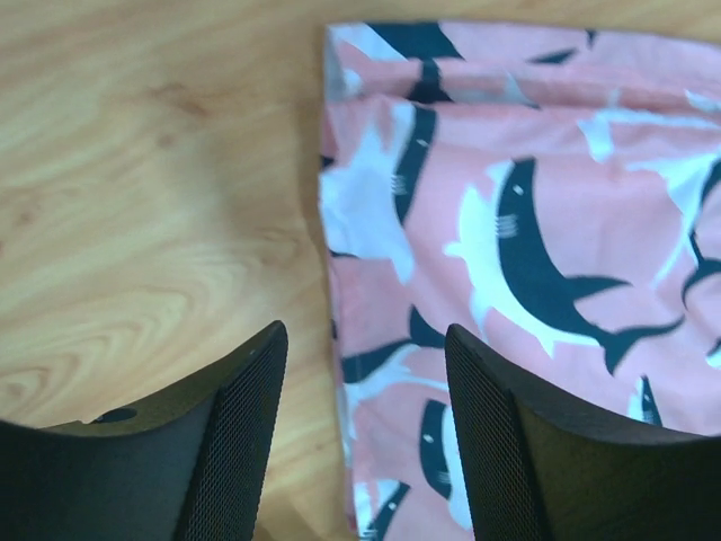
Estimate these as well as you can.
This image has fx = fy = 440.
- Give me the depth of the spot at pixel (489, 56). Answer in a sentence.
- The distance from the camera to the spot at pixel (489, 56) is 20.9 cm.
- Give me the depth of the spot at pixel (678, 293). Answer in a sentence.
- The distance from the camera to the spot at pixel (678, 293) is 26.5 cm.
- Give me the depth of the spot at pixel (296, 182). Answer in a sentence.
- The distance from the camera to the spot at pixel (296, 182) is 22.2 cm.
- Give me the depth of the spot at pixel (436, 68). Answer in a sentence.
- The distance from the camera to the spot at pixel (436, 68) is 20.3 cm.
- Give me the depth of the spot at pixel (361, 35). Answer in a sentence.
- The distance from the camera to the spot at pixel (361, 35) is 19.4 cm.
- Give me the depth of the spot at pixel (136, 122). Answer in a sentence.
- The distance from the camera to the spot at pixel (136, 122) is 20.0 cm.
